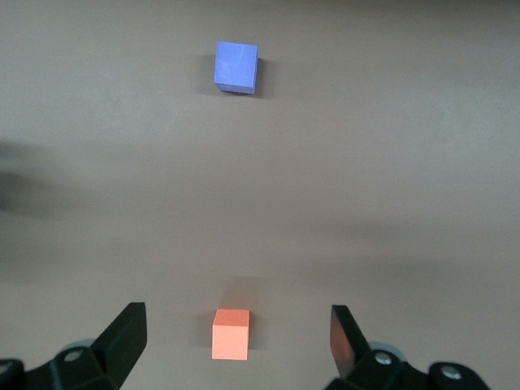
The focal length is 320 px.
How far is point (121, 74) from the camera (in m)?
0.517
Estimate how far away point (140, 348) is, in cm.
14.3
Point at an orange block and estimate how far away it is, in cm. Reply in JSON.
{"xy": [231, 334], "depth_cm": 53.3}
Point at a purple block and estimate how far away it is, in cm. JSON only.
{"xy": [236, 67], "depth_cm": 46.3}
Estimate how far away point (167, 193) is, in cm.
54.8
